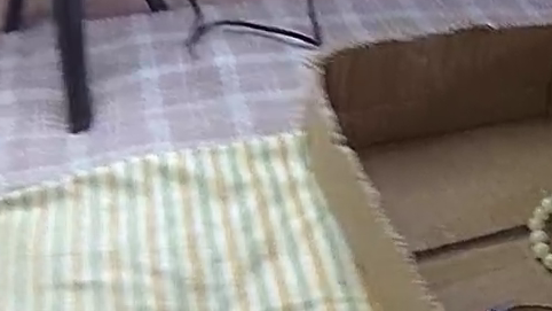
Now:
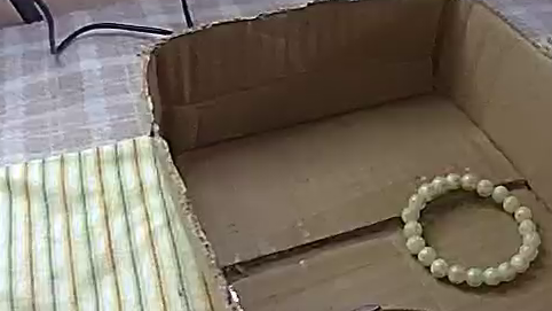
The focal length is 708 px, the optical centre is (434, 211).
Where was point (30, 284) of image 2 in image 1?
[193, 264]
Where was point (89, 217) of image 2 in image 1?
[246, 206]
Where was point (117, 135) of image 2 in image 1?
[261, 131]
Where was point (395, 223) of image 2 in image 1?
[522, 230]
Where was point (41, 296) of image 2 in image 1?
[205, 276]
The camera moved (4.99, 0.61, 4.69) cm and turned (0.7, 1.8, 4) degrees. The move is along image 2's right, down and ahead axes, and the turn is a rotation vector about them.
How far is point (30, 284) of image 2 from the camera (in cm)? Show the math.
In image 1: (193, 264)
Lens distortion: too large to triangulate
Estimated depth ≈ 25.5 cm
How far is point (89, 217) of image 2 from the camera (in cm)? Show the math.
In image 1: (246, 206)
Lens distortion: too large to triangulate
Estimated depth ≈ 28.5 cm
